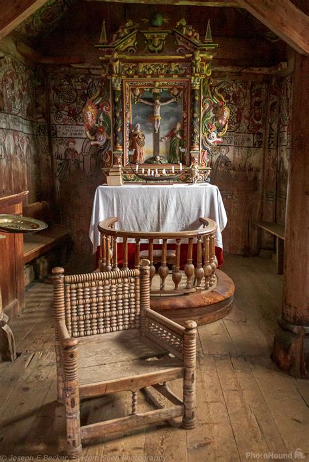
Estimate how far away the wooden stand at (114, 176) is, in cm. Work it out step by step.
Edges: (114, 165), (114, 186)
Real size ≈ 30.0 cm
Size in the image = 186 - 165 = 21 px
Focal length ≈ 430 px
Distance from the camera = focal length × real size / size in the image = 430 × 30.0 / 21 = 614.3 cm
